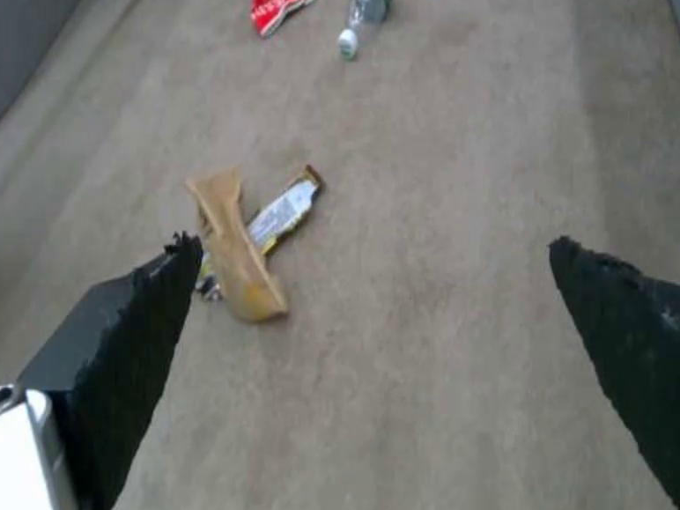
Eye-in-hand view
From the camera, how far is point column 474, row 233? (Unit: meters)
0.484

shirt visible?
no

Point to a shiny snack wrapper.
column 279, row 213

Do you have the small bottle in sight?
yes

What's the camera depth reading for point column 671, row 118? (Unit: meters)
0.497

